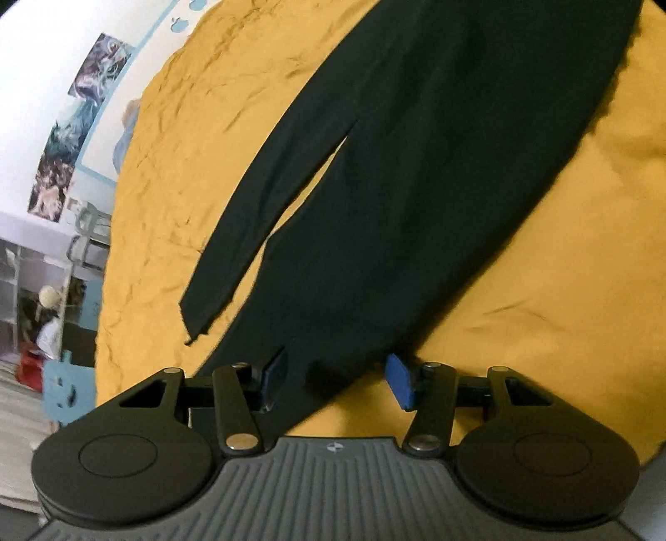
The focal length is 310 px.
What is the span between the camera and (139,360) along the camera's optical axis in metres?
0.458

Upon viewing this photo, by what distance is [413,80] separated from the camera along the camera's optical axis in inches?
7.57

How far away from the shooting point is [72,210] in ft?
5.064

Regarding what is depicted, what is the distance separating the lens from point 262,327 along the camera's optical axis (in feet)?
0.788

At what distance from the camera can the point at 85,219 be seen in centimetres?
143.1

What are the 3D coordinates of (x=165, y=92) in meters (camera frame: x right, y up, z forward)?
(-0.765, 0.840, 1.069)

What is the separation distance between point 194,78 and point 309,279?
4.189ft

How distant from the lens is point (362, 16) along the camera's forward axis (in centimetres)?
31.8

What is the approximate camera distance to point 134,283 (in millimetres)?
613

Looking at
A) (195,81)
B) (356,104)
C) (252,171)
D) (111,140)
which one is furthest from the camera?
(111,140)

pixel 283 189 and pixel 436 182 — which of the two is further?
pixel 283 189

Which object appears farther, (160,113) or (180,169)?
(160,113)

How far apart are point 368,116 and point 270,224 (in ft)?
0.440

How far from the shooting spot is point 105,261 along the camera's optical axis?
1569mm

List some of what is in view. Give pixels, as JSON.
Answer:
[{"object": "blue chair", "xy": [67, 387]}, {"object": "yellow quilt", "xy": [561, 300]}]

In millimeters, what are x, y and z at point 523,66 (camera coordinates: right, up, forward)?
(116, 129, 130)

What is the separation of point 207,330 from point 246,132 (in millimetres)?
301

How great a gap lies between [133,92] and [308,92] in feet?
5.809
